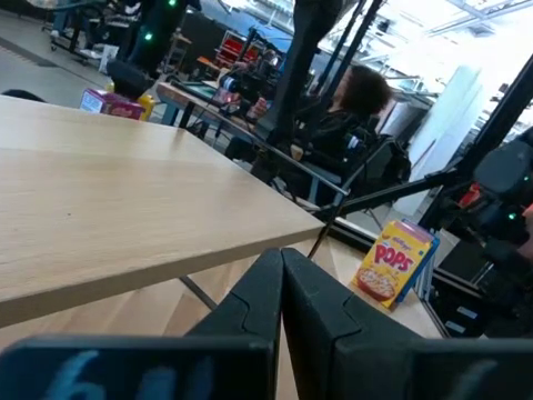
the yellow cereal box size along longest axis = 13.9 cm.
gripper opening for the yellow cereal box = 7.7 cm.
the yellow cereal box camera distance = 59.5 cm.
